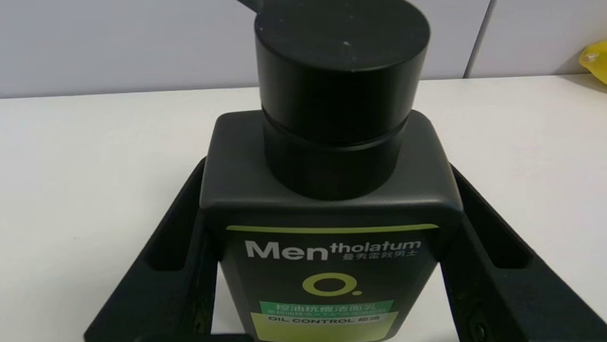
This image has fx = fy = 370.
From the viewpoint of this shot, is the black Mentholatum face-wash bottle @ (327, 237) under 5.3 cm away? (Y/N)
N

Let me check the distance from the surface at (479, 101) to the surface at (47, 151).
30.2 cm

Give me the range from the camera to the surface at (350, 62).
6.3 cm

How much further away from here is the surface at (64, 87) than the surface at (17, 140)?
3.7 cm

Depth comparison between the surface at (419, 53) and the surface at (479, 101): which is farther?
the surface at (479, 101)

